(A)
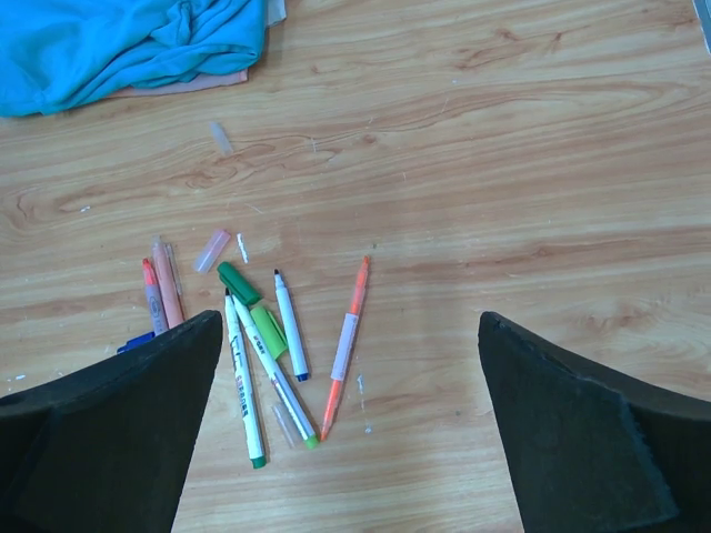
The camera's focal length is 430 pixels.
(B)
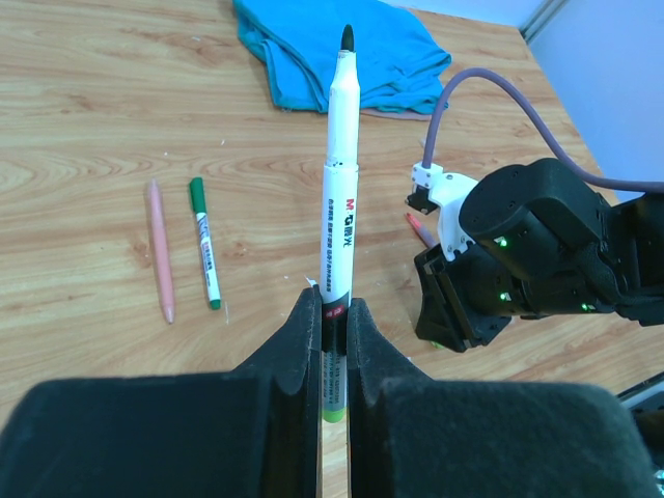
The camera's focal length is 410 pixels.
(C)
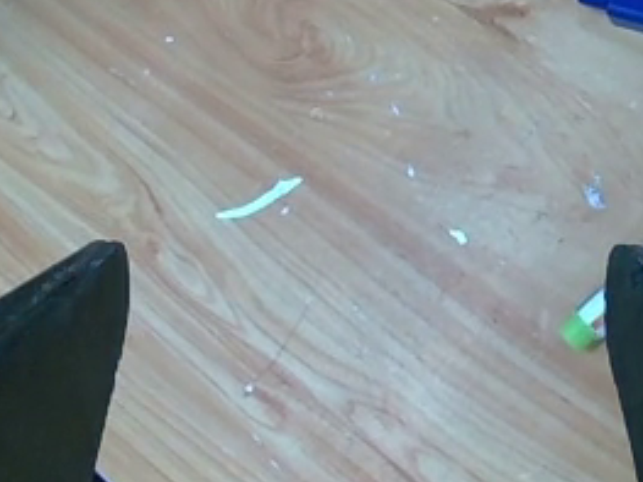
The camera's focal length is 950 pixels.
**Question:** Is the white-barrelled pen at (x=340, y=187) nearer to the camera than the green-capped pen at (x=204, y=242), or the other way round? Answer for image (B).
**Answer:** The white-barrelled pen

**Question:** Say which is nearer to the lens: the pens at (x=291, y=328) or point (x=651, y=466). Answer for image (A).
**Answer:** Point (x=651, y=466)

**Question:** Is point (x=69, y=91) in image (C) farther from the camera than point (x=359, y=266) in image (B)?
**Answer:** No

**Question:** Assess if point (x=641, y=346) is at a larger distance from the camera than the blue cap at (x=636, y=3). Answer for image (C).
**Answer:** No

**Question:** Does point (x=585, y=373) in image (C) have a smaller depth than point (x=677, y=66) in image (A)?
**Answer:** Yes

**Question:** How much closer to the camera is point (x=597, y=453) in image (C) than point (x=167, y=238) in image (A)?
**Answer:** 9.5 centimetres

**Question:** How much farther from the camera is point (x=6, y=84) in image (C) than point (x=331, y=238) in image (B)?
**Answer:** 25.9 centimetres

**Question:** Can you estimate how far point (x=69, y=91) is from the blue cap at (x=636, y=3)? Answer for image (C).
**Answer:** 21.3 centimetres

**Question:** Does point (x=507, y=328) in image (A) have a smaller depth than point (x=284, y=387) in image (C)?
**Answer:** Yes

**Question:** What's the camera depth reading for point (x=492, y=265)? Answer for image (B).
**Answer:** 32.3 centimetres

